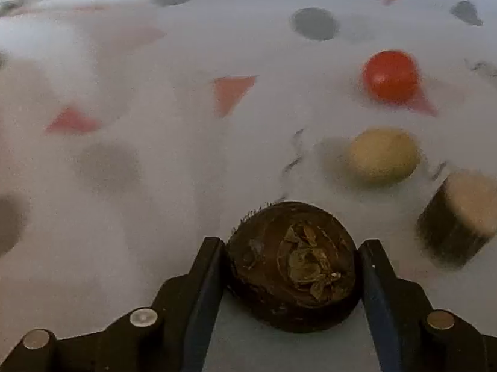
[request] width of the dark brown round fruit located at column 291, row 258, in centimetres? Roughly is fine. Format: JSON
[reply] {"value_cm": 4}
